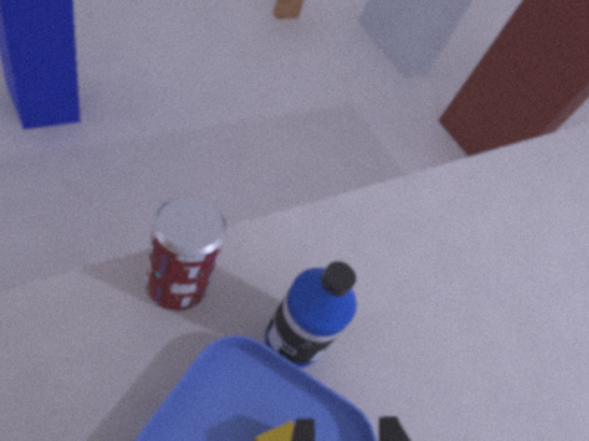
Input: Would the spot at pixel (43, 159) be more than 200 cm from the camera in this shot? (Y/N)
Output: N
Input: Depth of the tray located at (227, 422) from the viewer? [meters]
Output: 0.471 m
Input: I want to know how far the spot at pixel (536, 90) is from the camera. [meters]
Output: 1.966 m
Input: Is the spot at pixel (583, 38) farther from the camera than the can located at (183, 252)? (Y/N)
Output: Y
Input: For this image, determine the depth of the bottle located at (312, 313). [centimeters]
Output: 44.2 cm
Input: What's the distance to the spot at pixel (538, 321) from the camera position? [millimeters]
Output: 666 mm
